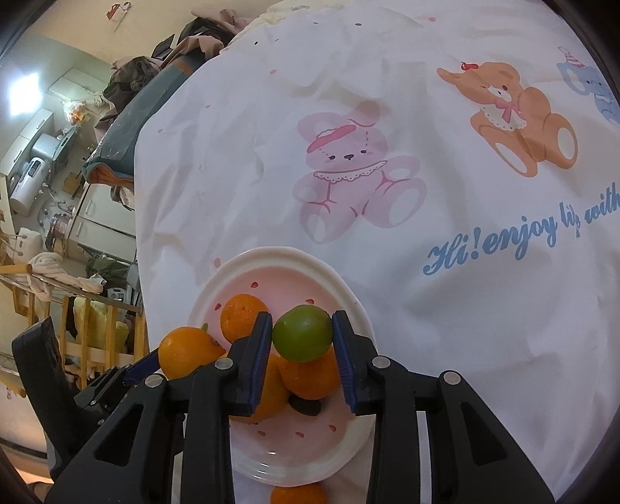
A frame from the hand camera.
How far away does pixel column 127, row 144 sit from the point where this was shot? Reply in plain English.
The z-distance from the camera to pixel column 127, row 144 is 12.9 in.
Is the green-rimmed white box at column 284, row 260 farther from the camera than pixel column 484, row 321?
I can't find the green-rimmed white box in this picture.
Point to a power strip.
I can't see the power strip here.
what is distance between pixel column 279, row 379 and the plate at column 271, row 266
Reply in plain English.
Going straight from pixel column 279, row 379 to the plate at column 271, row 266 covers 3.5 in.
Give the pixel coordinates of a green lime.
column 302, row 333
